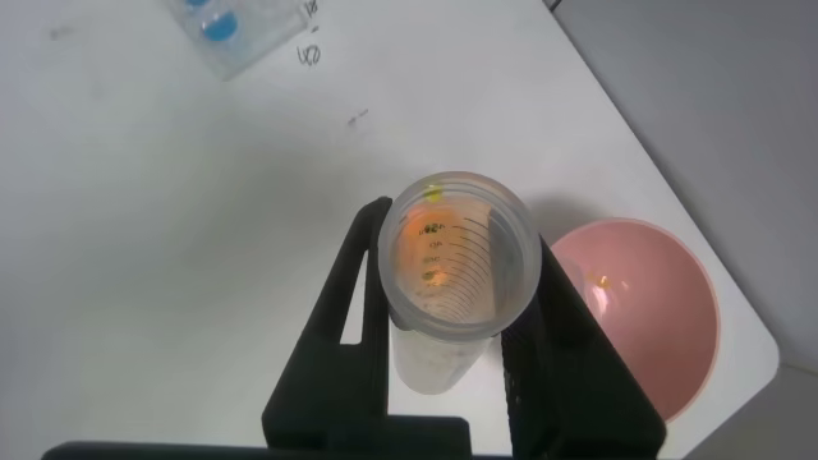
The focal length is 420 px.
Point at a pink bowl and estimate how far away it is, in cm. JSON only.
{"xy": [637, 275], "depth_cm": 32.5}
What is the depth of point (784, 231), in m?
0.30
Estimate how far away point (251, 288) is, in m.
0.32
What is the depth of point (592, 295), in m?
0.34
